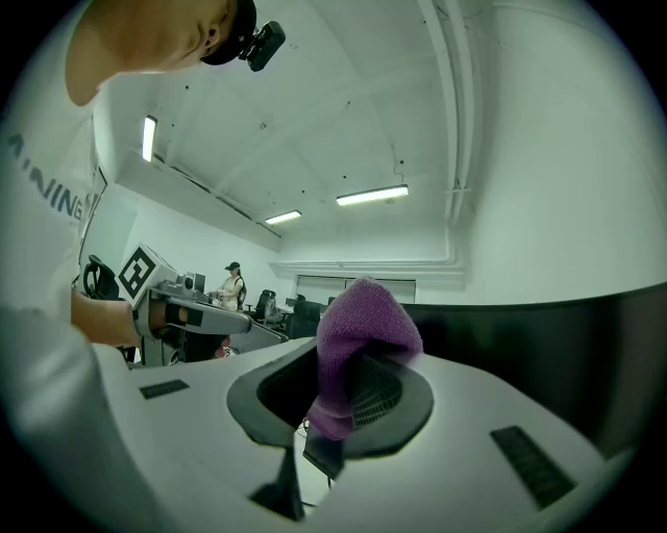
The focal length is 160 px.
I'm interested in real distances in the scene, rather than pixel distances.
Q: The point at column 426, row 253 to the point at column 242, row 138, how far?
A: 4.12 meters.
Q: Range to the point at column 334, row 233?
A: 4.40 meters.
Q: How far does the point at column 228, row 178 lie from the point of view of this shot?
A: 2.87 meters.
Q: Which one is farther, camera-wise: the point at column 426, row 253 or the point at column 324, row 137?
A: The point at column 426, row 253.
Q: Any idea how far the point at column 228, row 178 is from the point at column 334, row 233?
A: 2.97 meters.
